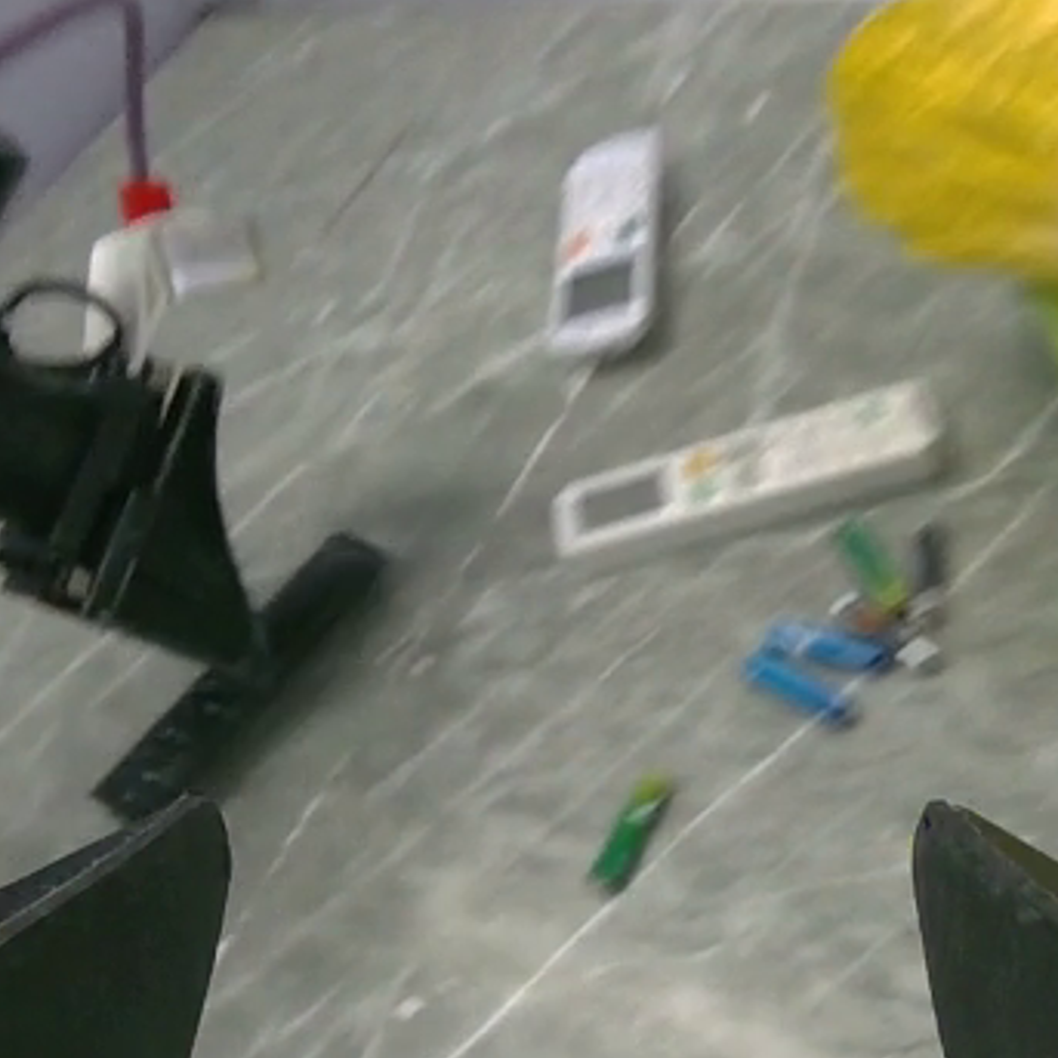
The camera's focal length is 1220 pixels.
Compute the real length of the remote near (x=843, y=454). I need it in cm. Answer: 15.2 centimetres
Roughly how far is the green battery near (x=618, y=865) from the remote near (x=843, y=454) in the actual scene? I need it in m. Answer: 0.178 metres
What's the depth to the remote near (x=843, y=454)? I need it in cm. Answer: 46.0 centimetres
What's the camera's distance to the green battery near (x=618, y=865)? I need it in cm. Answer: 41.2 centimetres
